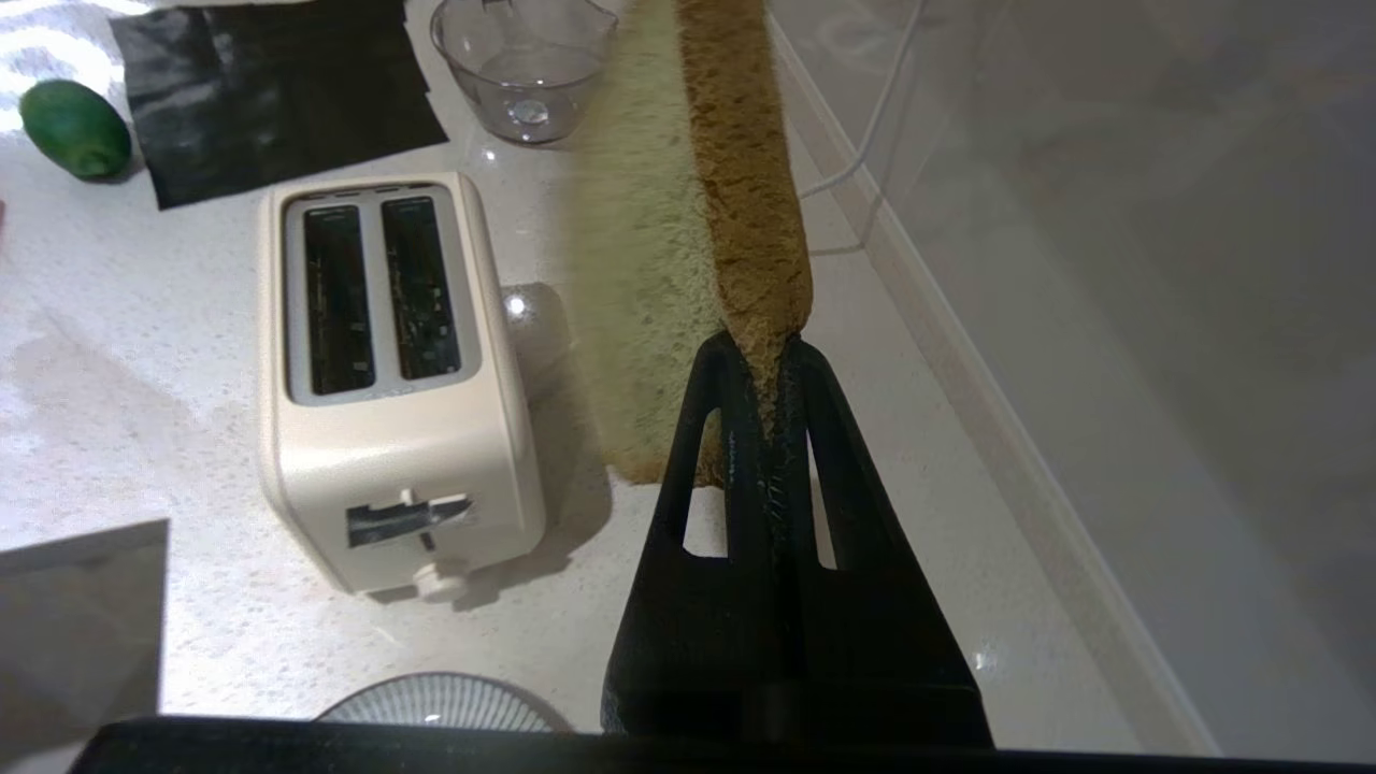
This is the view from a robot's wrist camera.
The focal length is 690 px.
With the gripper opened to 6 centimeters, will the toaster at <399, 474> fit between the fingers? no
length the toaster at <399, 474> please 25.1 centimeters
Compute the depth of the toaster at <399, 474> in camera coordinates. 33.6 centimeters
